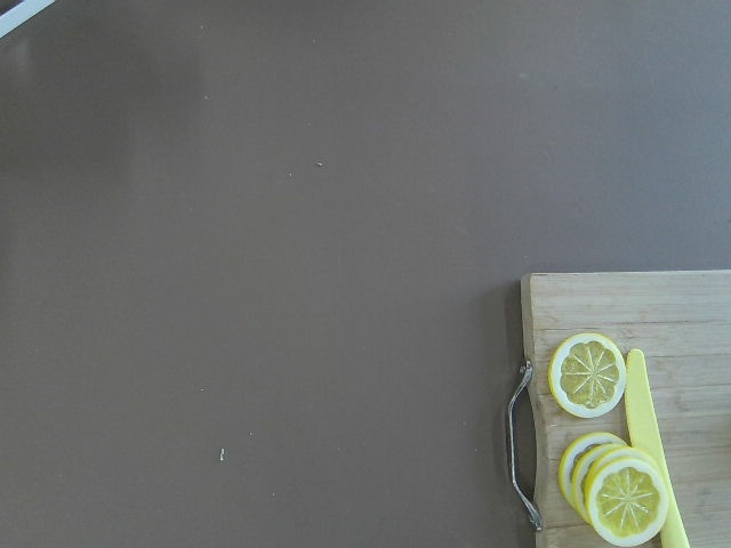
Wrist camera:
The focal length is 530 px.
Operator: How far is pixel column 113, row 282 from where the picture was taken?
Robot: about 35.0 centimetres
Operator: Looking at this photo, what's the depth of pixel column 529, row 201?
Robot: about 40.9 centimetres
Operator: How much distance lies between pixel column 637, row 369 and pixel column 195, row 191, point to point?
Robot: about 33.1 centimetres
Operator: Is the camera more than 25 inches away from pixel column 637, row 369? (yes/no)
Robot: no
